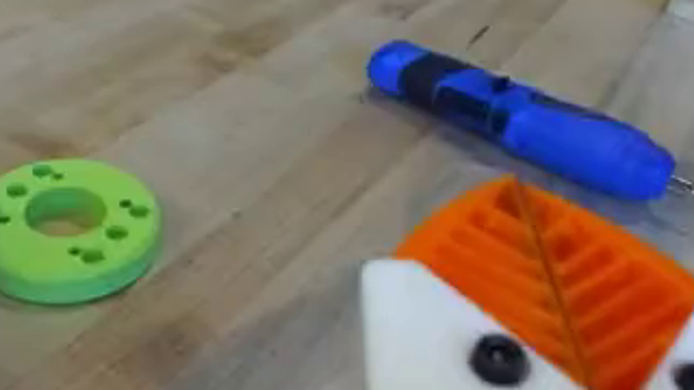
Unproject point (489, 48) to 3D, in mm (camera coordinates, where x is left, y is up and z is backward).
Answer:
(-116, 120, -646)

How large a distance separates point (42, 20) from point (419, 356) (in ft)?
1.69

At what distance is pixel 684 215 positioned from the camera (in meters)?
0.50

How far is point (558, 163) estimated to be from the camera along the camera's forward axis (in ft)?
1.63

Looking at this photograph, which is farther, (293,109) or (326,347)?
(293,109)

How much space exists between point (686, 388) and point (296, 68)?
0.47m

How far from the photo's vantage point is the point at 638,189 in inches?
19.06

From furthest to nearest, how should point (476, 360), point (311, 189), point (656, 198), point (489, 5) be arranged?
1. point (489, 5)
2. point (656, 198)
3. point (311, 189)
4. point (476, 360)

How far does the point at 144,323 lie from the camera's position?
35.8 centimetres

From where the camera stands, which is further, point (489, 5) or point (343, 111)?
point (489, 5)

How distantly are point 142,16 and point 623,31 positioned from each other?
428 millimetres

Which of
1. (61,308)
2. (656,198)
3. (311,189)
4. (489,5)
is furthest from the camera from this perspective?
(489,5)

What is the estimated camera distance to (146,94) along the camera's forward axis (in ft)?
1.65

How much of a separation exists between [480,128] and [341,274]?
0.540 feet

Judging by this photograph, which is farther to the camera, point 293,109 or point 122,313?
point 293,109

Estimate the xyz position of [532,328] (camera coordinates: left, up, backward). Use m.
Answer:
(-0.030, -0.021, -0.128)

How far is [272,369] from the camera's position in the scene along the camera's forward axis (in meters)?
0.35

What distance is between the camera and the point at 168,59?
543 mm

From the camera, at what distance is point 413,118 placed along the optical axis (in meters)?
0.54

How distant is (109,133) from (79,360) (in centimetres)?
17.0

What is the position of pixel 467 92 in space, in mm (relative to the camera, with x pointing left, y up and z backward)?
(-78, 67, -515)

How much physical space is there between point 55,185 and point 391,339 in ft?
1.03

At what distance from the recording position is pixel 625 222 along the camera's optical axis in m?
0.49
